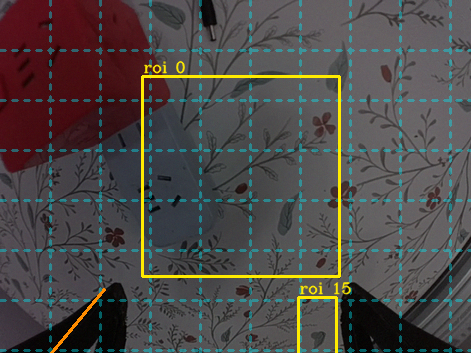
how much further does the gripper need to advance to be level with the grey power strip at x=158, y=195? For the fingertips to be even with the grey power strip at x=158, y=195, the arm must advance 2.0 inches.
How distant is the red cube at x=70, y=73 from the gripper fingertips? The red cube at x=70, y=73 is located 4.0 inches from the end effector's fingertips.
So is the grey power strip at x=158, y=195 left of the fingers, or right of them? The lateral correction needed for the grey power strip at x=158, y=195 is to the left.
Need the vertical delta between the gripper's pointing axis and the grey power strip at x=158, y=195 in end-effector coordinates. In the gripper's frame, the grey power strip at x=158, y=195 sits relative to its pointing line, up or down, at 0.9 inches up.
